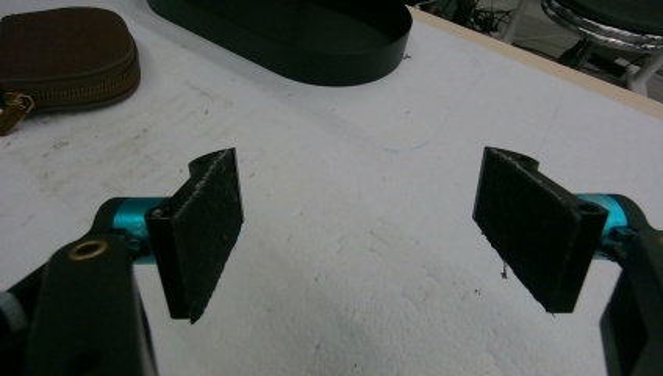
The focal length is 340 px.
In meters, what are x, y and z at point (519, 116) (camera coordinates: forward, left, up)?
(0.280, -0.156, 0.059)

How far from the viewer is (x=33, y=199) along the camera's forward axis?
0.192m

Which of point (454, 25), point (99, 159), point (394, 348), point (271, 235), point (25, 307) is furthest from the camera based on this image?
point (454, 25)

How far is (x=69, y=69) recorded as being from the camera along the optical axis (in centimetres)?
22.4

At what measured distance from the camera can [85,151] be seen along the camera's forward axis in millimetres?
218

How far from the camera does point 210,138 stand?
23.5 cm

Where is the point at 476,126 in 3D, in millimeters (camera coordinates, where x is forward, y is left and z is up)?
(268, -115, 48)

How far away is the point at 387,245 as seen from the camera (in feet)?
0.632

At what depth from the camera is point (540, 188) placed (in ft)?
0.269

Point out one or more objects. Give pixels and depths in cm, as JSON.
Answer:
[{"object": "pouch", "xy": [63, 50], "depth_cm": 23.6}, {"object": "tray", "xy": [344, 66], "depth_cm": 27.1}]

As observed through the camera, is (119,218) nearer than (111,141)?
Yes

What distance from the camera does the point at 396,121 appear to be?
10.36 inches

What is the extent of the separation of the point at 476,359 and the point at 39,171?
265 millimetres

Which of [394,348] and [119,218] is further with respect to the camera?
[394,348]

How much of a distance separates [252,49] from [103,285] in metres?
0.268

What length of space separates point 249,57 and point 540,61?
305 millimetres

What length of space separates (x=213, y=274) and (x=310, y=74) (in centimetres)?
22.0

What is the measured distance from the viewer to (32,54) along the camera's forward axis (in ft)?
0.752
